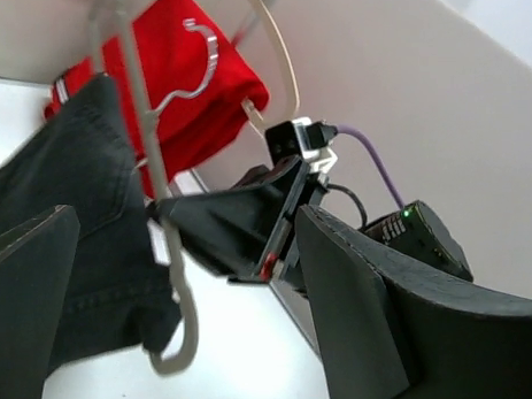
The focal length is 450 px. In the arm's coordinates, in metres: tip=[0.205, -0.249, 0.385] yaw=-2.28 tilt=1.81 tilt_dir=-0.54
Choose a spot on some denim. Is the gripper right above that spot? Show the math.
Denim: at (77, 163)
Going straight down, the gripper lands: below the picture
Error right in the picture ≈ -0.018 m
Error up in the picture ≈ 0.184 m
Picture right, in the arm's axes = (cos(yaw), sin(yaw)) = (cos(-2.28), sin(-2.28)) = (-0.651, -0.759)
Picture up, in the arm's axes = (-sin(yaw), cos(yaw)) = (0.759, -0.651)
Move = error right × picture right + error up × picture up = -0.018 × (-0.651, -0.759) + 0.184 × (0.759, -0.651) = (0.151, -0.106) m
Target = tip + move = (0.205, -0.249) + (0.151, -0.106) = (0.356, -0.355) m
Length of the move = √(0.151² + (-0.106)²) = 0.184 m
Lined up (within 0.02 m)? 0.184 ≥ 0.02, so no
